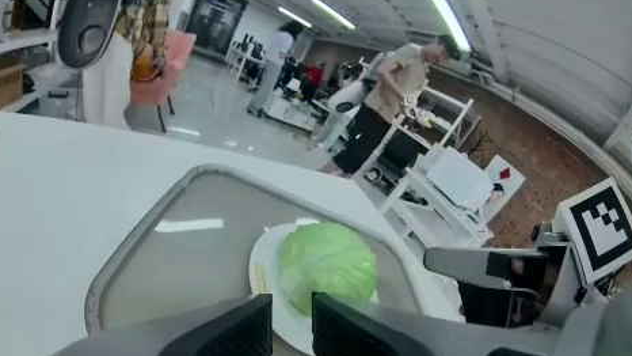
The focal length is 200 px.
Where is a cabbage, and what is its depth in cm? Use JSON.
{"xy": [323, 257], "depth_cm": 16.3}
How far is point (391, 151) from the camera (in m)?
3.208
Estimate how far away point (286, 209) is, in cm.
29.2
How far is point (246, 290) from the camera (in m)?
0.169
